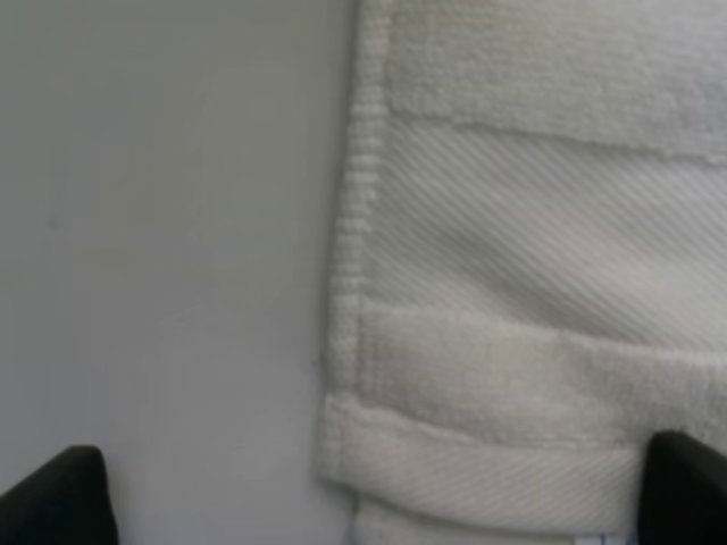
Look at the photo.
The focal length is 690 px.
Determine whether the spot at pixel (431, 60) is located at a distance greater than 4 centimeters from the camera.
yep
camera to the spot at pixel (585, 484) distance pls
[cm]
11.9 centimeters.
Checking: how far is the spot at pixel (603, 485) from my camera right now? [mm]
Looks like 119 millimeters.
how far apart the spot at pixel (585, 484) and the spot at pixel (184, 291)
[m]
Straight line: 0.076 meters.
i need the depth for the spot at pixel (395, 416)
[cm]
Roughly 11.7 centimeters.
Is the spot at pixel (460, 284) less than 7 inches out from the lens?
yep
